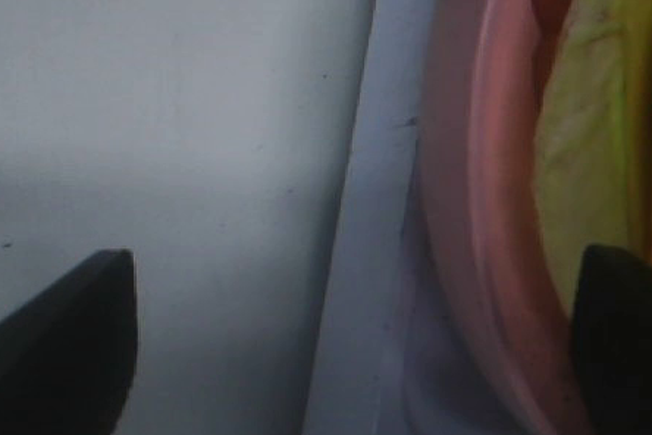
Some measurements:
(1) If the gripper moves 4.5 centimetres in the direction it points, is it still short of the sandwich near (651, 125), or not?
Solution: Yes.
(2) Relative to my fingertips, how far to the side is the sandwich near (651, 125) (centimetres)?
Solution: 7.4 centimetres to the right.
